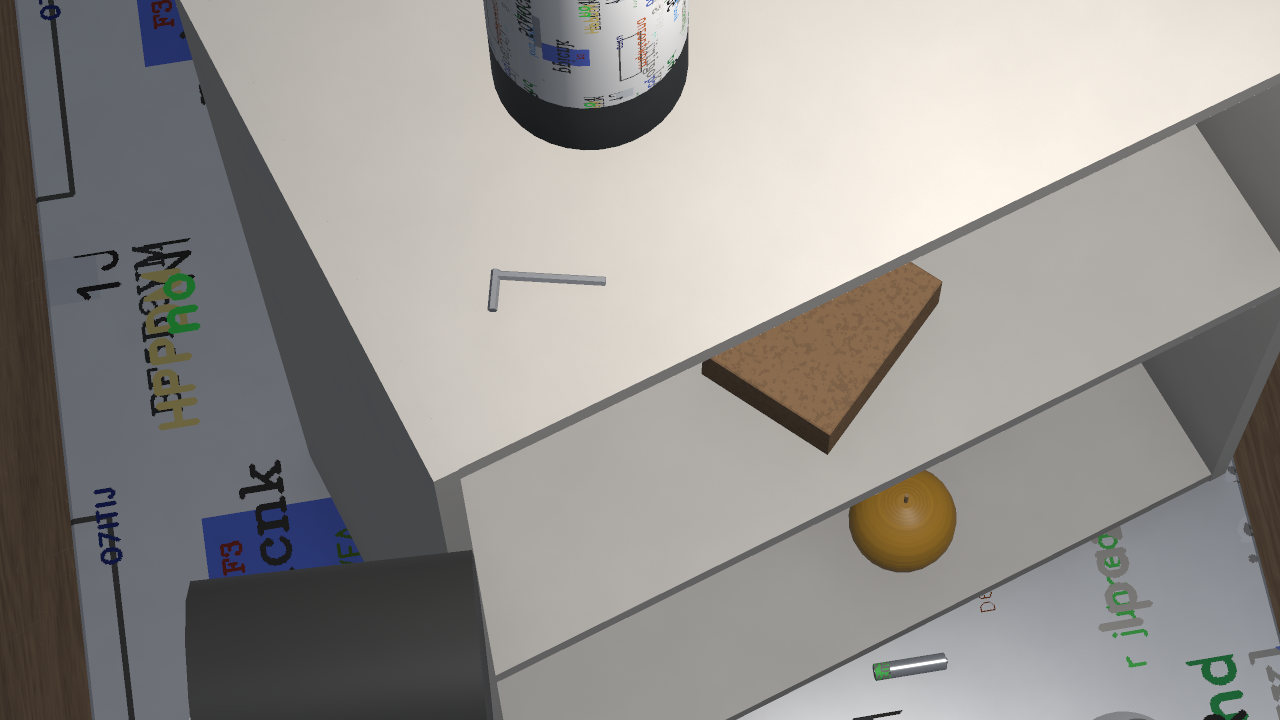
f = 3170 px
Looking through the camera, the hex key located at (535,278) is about 137 centimeters away.
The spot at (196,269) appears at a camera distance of 203 centimeters.
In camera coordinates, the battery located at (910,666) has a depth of 191 centimeters.
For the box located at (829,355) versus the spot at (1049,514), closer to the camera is the box located at (829,355).
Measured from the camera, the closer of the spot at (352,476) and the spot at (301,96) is the spot at (301,96).
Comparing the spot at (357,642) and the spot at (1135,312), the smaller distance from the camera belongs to the spot at (357,642).
